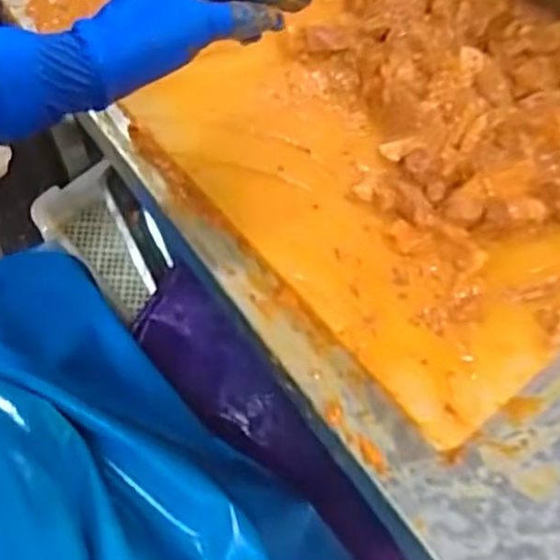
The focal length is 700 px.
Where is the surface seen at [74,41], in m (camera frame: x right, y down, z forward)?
(-0.116, -0.135, 0.369)

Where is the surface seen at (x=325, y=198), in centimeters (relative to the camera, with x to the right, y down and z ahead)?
(2.8, -5.8, 49.2)

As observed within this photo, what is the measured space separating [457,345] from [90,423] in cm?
29.7

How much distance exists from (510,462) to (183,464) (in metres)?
0.278

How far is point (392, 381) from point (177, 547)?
9.96 inches

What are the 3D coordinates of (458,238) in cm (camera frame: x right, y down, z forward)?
(10.9, -3.0, 47.6)

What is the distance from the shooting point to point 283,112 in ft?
1.704

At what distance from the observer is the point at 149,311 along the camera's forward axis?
89.8cm

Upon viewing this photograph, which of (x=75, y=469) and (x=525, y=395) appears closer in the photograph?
(x=525, y=395)

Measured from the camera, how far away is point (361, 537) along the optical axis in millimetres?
921

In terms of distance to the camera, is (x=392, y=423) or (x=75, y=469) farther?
(x=75, y=469)

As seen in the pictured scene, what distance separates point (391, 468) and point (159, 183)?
24.2 cm

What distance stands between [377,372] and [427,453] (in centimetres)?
5.1

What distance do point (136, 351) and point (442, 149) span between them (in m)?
0.426

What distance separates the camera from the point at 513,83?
51.5 centimetres

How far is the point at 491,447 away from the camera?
17.69 inches

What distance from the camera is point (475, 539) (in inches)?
16.98

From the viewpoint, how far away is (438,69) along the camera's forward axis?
1.685 ft

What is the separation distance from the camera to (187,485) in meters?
0.611

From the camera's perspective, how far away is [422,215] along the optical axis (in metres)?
0.475
